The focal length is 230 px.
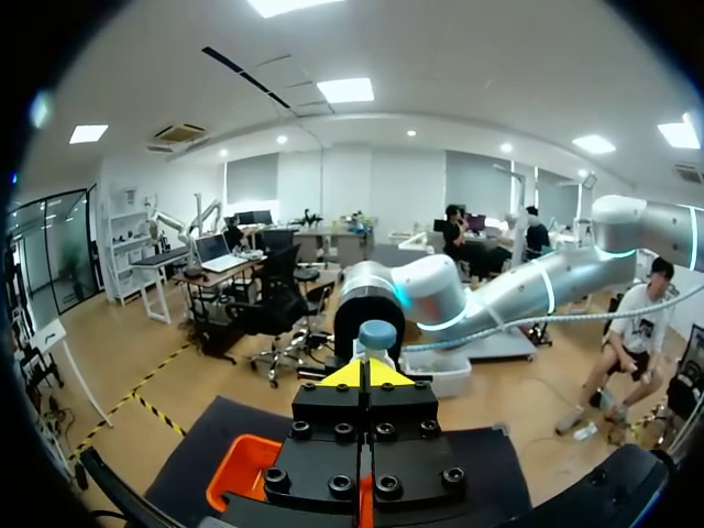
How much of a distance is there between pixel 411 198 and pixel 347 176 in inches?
56.22

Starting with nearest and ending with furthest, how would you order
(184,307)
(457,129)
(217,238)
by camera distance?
(217,238)
(184,307)
(457,129)

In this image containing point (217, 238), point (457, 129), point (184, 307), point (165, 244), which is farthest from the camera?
point (165, 244)

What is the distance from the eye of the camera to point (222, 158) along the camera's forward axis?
14.272 ft

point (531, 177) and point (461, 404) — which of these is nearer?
point (461, 404)

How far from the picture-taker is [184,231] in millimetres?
1853

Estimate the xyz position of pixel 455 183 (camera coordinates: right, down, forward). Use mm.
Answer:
(2007, -1992, 4505)

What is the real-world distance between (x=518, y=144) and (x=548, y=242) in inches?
72.27

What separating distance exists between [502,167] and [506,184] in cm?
367.1

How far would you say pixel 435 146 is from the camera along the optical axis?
4171mm

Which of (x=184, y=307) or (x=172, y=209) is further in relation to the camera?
(x=172, y=209)

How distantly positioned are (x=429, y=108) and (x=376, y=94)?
80.3cm

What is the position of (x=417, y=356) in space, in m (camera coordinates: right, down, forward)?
(0.363, 0.549, 1.471)

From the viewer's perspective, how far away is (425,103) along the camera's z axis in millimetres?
2382

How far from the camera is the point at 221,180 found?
5.02 metres

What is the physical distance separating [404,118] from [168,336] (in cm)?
405.6

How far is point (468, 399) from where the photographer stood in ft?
4.34

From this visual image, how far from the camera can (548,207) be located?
407.6 centimetres

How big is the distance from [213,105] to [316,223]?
2943 millimetres

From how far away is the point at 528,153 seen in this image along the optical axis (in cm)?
319.9

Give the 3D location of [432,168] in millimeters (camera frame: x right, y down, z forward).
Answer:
(1468, -2242, 4417)

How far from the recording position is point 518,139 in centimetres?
262.9

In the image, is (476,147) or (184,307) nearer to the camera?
(184,307)
